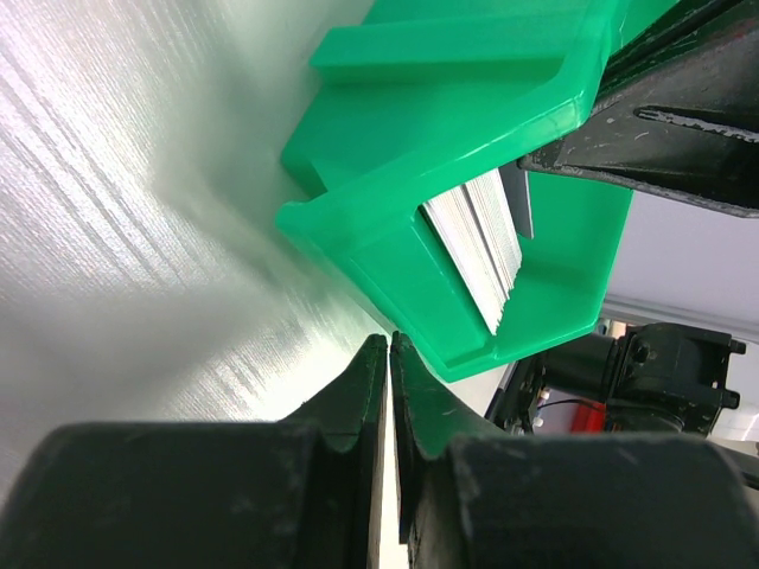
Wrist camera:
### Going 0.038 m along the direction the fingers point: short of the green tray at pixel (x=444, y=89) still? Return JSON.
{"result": false}

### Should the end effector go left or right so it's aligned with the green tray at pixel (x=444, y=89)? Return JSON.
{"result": "right"}

